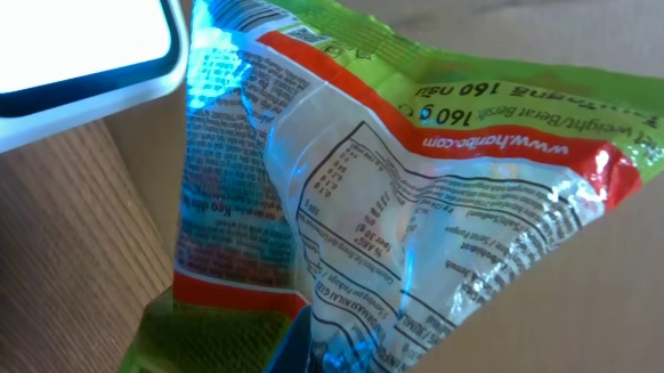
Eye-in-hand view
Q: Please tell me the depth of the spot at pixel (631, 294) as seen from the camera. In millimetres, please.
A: Depth: 314 millimetres.
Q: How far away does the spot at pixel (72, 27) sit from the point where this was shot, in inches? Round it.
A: Maybe 5 inches.
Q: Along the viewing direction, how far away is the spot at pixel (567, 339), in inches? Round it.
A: Maybe 14 inches.
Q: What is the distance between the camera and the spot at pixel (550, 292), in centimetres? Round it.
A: Roughly 32 centimetres.
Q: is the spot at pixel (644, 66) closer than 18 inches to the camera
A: Yes
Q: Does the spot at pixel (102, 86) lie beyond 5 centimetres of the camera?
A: Yes
